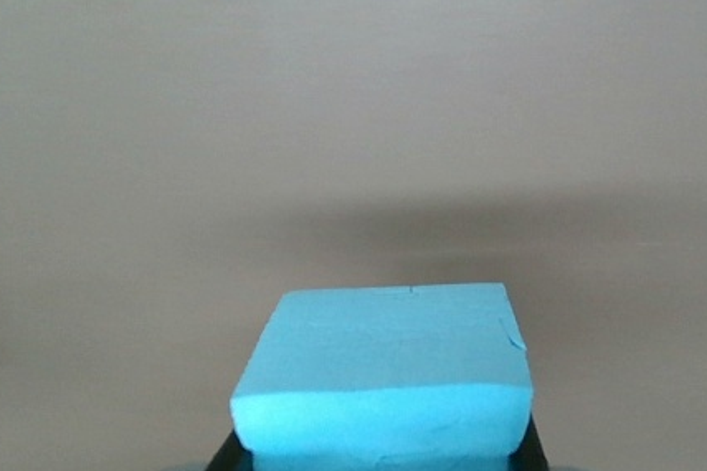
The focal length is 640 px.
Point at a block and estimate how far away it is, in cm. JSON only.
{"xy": [382, 399], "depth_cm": 13.0}
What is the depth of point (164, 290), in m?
0.372
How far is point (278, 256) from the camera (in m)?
0.369
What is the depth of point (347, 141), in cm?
35.8
